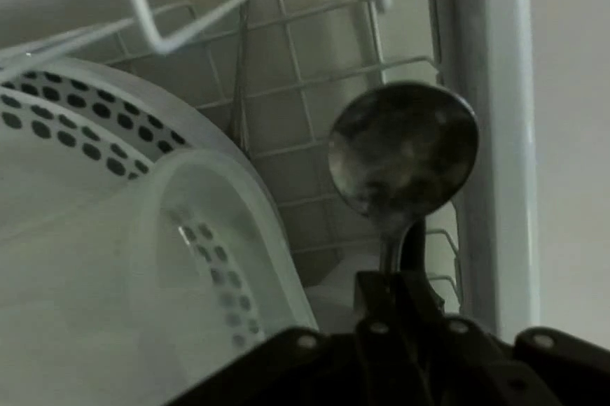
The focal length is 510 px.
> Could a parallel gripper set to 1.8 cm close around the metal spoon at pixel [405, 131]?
no
